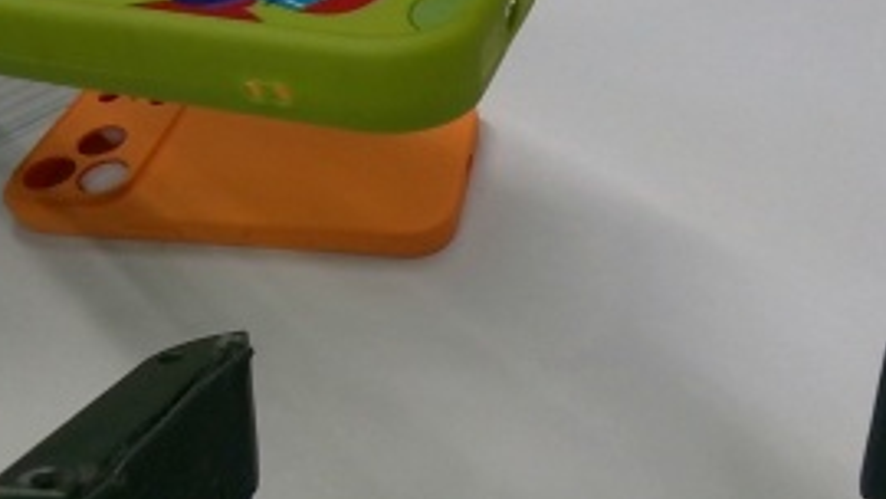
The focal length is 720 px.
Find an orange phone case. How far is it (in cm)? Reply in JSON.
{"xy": [260, 172], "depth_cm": 23.6}
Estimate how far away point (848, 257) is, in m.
0.214
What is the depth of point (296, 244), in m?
0.224
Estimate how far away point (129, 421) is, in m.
0.062
